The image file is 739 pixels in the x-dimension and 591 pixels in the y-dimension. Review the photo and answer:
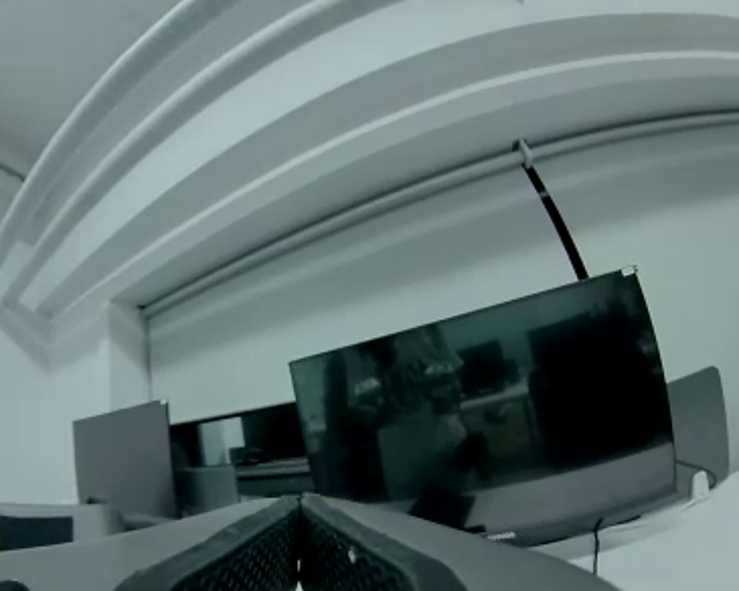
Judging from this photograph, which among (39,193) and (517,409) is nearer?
(517,409)

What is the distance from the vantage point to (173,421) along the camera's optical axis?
1.030 meters

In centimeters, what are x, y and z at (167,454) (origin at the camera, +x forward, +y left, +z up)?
(58.1, 49.8, -39.2)

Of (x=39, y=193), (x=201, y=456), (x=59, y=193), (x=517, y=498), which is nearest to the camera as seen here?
(x=517, y=498)

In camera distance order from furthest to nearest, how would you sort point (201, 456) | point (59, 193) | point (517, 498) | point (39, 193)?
point (59, 193)
point (201, 456)
point (39, 193)
point (517, 498)

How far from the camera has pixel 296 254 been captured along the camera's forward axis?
109.3 centimetres

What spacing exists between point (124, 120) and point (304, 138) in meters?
1.252

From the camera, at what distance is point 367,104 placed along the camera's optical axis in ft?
2.988

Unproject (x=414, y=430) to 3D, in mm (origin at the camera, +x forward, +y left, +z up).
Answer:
(453, -76, -207)

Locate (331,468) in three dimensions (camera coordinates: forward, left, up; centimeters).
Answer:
(46.4, 5.7, -29.4)

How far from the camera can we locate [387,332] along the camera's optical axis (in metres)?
0.930

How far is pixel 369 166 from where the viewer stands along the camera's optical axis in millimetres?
928

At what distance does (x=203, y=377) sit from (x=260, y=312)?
0.363 m

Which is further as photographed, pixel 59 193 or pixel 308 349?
pixel 59 193

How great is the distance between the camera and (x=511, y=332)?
1.507 ft

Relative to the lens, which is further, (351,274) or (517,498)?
(351,274)

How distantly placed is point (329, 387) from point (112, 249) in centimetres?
126.0

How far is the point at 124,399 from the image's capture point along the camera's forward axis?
0.973 m

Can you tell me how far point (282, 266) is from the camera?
3.589 feet

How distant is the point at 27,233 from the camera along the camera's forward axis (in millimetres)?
1303

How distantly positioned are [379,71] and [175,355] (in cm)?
129.7

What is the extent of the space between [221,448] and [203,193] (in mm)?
1013

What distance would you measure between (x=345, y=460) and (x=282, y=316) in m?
0.665
